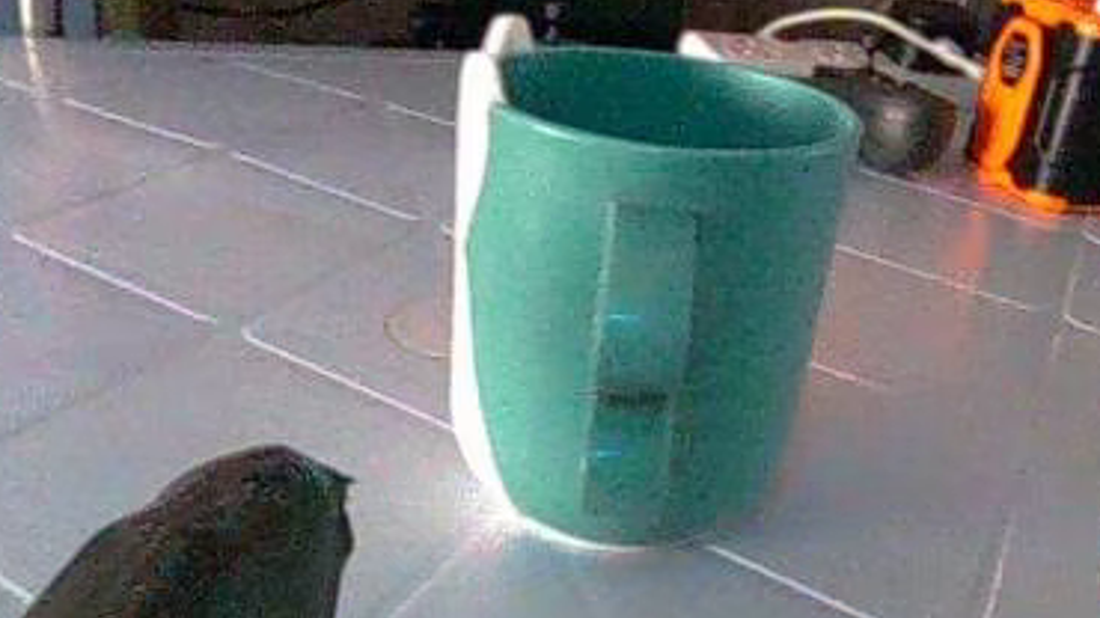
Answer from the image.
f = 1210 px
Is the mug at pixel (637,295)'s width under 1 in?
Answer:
No
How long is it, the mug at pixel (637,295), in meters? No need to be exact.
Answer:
Roughly 0.11 m
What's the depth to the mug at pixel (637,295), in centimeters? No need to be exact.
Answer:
Roughly 22 cm
